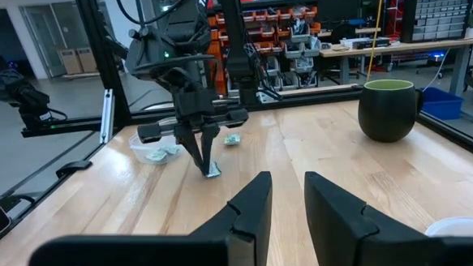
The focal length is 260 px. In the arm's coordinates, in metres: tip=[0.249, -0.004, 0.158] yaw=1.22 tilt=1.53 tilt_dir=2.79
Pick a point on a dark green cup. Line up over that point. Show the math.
Dark green cup: pixel (392, 100)
Going straight down, the gripper lands: below the image
Gap right in the image ≈ 0.211 m
Gap up in the image ≈ 0.352 m
Image right, in the arm's axes = (cos(yaw), sin(yaw)) = (cos(1.22), sin(1.22)) = (0.344, 0.939)
Image up, in the arm's axes = (-sin(yaw), cos(yaw)) = (-0.939, 0.344)
Move = gap right × image right + gap up × image up = 0.211 × (0.344, 0.939) + 0.352 × (-0.939, 0.344) = (-0.258, 0.319) m
Goal = tip + move = (0.249, -0.004) + (-0.258, 0.319) = (-0.009, 0.315) m
Length of the move = √((-0.258)² + 0.319²) = 0.410 m
Already lined up (within 0.02 m)? 0.410 ≥ 0.02, so no
